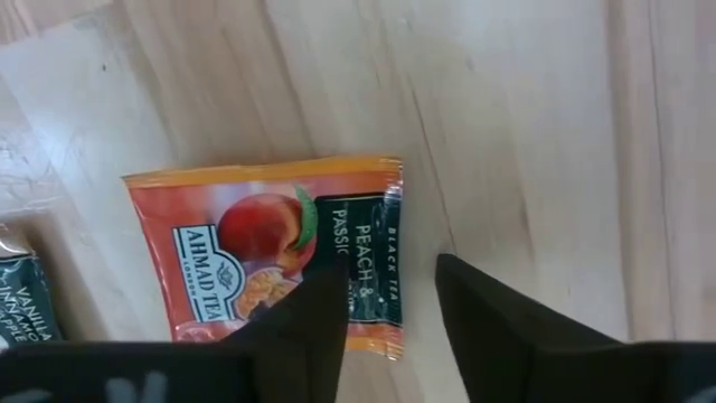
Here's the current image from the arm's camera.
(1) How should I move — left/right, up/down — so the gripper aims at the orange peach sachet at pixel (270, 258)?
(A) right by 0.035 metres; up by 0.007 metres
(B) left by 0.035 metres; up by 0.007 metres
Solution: (B) left by 0.035 metres; up by 0.007 metres
